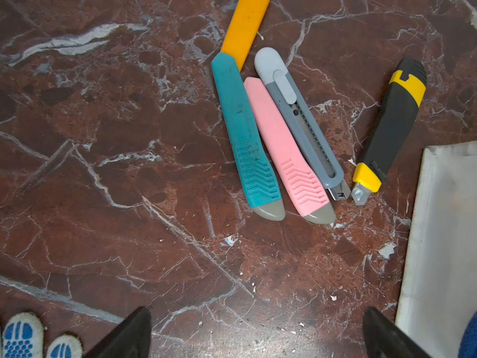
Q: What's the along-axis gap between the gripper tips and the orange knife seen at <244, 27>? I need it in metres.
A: ~0.204 metres
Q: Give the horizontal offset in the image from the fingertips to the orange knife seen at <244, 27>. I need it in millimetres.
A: Left by 14 millimetres
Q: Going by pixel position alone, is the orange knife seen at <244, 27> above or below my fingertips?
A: Above
